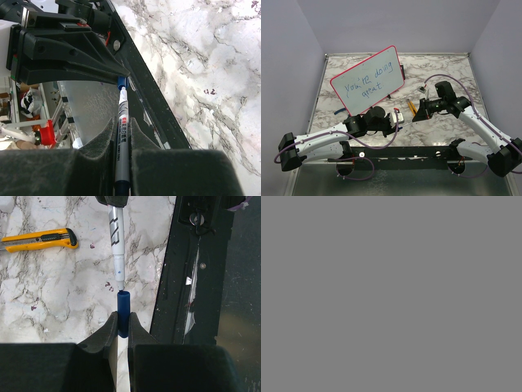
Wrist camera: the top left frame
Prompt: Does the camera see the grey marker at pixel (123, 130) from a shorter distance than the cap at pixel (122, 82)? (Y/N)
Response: Y

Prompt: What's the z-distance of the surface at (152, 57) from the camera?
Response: 369 mm

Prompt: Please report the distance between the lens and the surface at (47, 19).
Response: 165 mm

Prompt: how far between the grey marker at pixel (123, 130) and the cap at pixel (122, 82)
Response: 103 mm

